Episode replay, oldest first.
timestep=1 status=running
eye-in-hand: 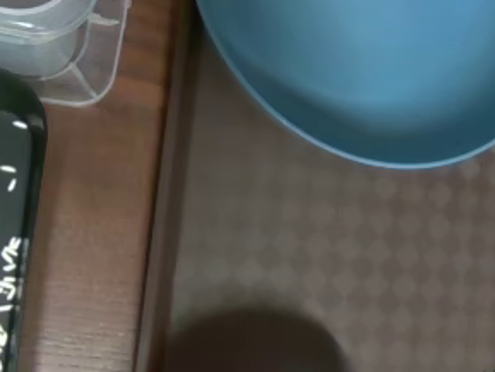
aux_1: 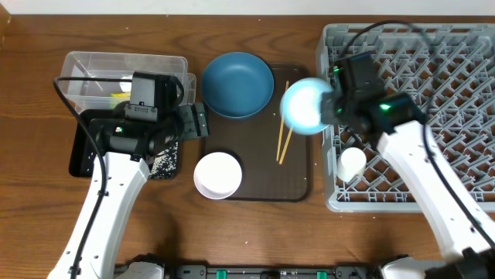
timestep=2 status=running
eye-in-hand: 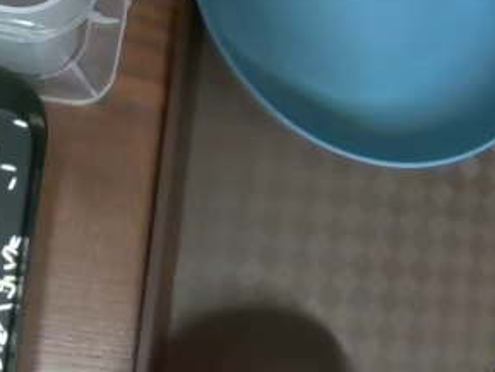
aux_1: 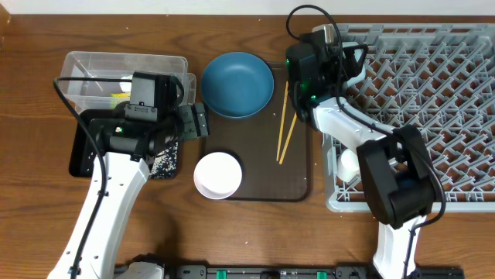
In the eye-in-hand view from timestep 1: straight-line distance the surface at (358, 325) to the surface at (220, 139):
12.3 centimeters
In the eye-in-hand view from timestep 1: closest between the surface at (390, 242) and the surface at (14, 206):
the surface at (14, 206)
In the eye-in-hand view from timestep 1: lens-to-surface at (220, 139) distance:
28.5 centimeters
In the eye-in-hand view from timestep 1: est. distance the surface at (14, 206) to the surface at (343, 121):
17.0 centimeters
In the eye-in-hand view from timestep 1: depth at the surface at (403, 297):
30.4 centimeters
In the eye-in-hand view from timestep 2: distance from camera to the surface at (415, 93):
31.1 centimeters
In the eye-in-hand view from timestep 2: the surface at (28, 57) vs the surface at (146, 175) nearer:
the surface at (28, 57)
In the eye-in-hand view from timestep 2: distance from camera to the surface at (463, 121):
29.1 centimeters
